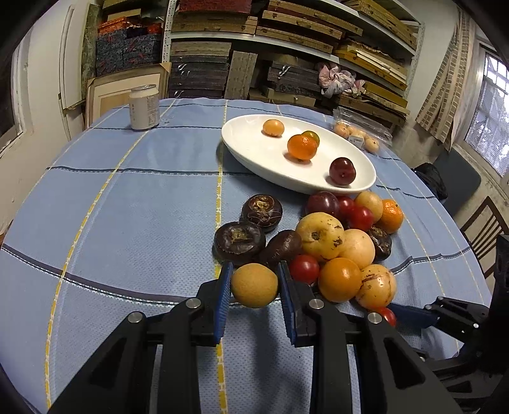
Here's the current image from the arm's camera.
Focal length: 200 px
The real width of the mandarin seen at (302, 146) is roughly 5cm.
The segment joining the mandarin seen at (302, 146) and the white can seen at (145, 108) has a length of 30cm.
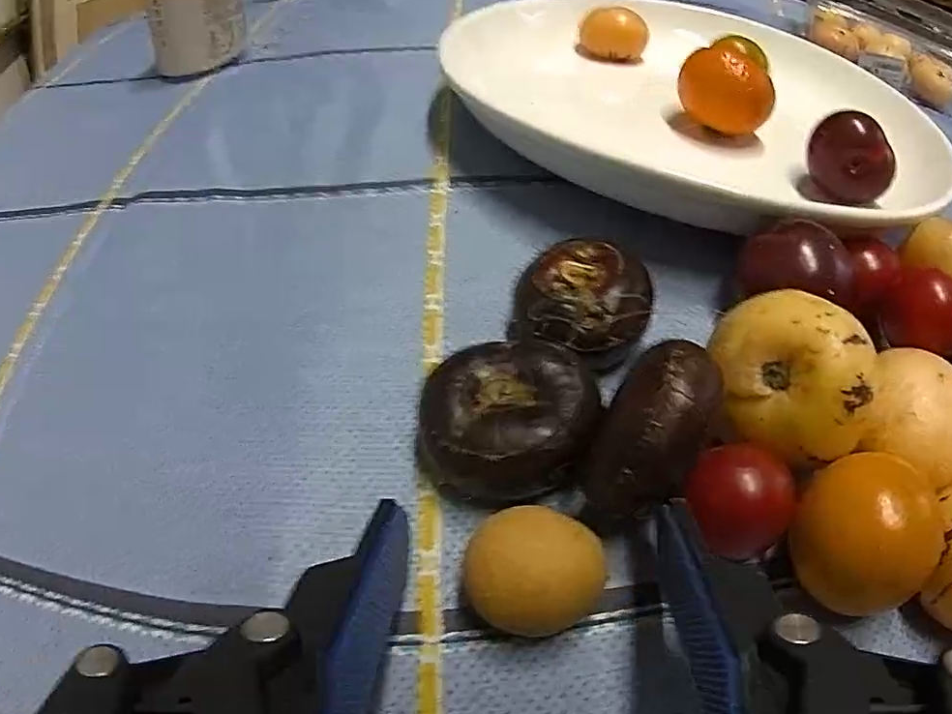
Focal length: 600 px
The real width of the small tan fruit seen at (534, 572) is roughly 3cm.
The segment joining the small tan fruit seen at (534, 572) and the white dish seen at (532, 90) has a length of 24cm.
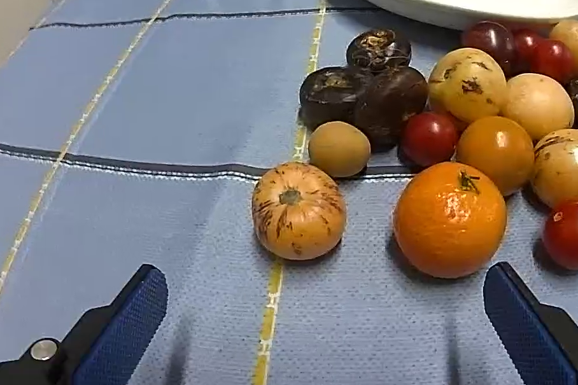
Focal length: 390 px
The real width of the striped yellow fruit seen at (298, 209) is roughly 4cm.
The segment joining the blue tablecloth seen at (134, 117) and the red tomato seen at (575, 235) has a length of 26cm.
